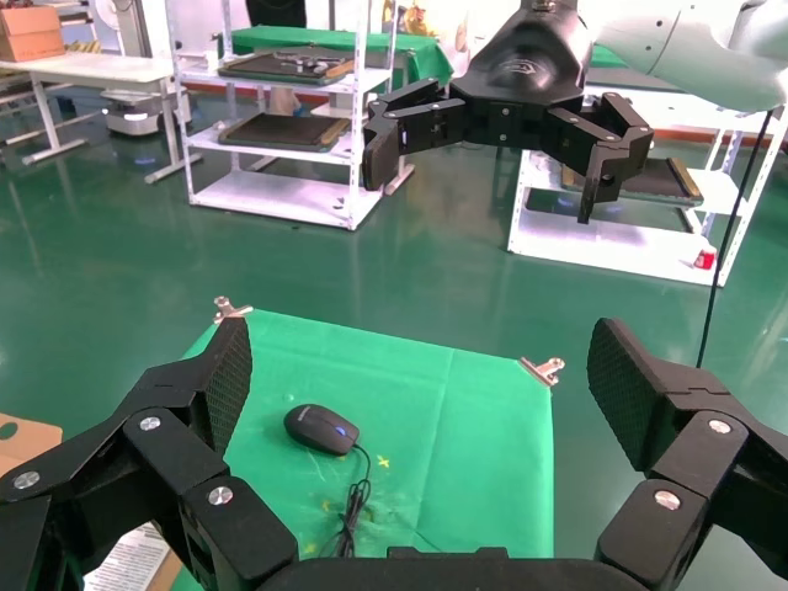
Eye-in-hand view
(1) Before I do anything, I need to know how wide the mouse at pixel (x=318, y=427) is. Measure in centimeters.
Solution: 5.5 centimeters
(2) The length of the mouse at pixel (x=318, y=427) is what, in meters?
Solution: 0.101 meters
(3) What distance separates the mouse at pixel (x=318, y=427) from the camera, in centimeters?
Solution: 70.7 centimeters
